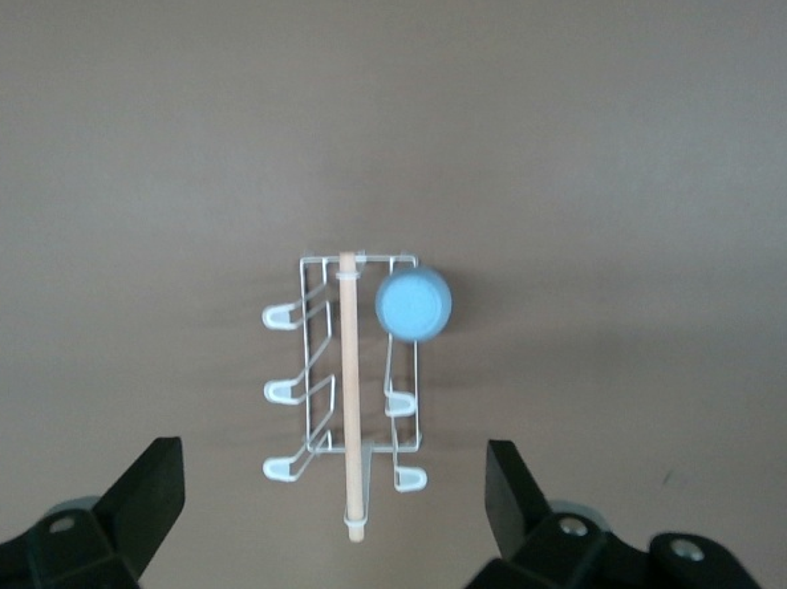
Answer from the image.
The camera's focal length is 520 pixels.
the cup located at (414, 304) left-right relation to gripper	right
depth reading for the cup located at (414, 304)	0.44 m
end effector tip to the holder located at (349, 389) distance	0.27 m
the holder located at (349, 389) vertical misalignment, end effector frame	down: 0.06 m
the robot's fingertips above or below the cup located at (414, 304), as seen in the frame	below
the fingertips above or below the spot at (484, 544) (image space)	above
